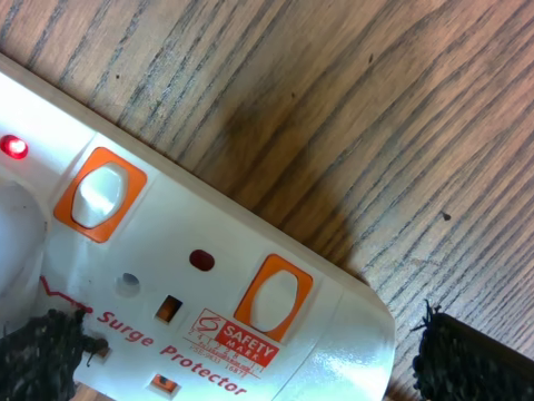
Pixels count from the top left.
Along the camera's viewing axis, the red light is 3.5 in out.
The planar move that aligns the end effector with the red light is 2.4 in to the left and 1.8 in up.
